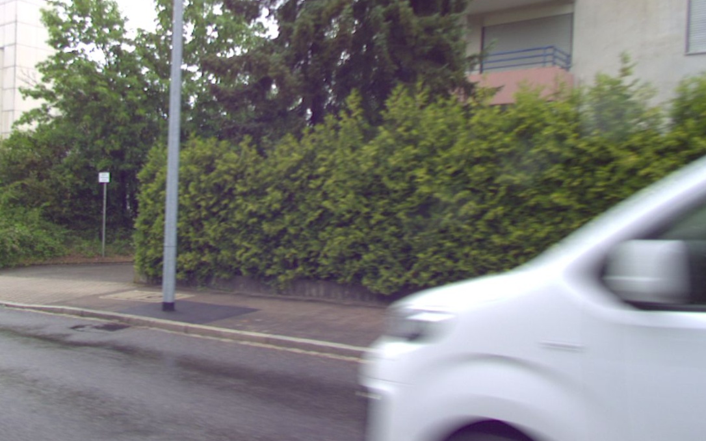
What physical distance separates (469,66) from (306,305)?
6.01m

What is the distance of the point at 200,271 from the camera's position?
12528mm

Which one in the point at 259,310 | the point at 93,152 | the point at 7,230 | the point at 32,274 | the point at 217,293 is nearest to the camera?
the point at 259,310

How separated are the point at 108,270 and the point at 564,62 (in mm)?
13411

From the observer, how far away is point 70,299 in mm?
11716

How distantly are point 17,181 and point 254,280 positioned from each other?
12.3 m

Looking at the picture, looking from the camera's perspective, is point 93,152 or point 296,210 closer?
point 296,210

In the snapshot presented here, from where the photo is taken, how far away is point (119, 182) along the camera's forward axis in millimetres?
21914

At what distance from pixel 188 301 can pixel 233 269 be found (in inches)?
53.3

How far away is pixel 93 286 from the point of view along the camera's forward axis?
13.7 metres

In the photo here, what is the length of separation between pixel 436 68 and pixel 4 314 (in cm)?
923

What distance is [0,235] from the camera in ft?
57.8

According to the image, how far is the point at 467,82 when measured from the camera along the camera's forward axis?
14.9 meters

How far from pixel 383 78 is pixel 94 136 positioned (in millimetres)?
11197

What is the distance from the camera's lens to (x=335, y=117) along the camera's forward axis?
13.7 metres

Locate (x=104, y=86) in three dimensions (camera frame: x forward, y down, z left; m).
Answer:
(19.83, -4.19, 7.94)

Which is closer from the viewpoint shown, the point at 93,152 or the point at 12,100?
the point at 93,152

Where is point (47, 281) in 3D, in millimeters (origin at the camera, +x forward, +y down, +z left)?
(14819, 1464, 7382)

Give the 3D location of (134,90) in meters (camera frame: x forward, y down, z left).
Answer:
(24.29, -4.97, 8.49)

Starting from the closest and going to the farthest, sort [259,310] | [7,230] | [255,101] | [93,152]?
[259,310]
[255,101]
[7,230]
[93,152]

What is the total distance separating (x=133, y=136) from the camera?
20508mm

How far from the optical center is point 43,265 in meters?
18.3

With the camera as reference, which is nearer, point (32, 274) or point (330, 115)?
point (330, 115)
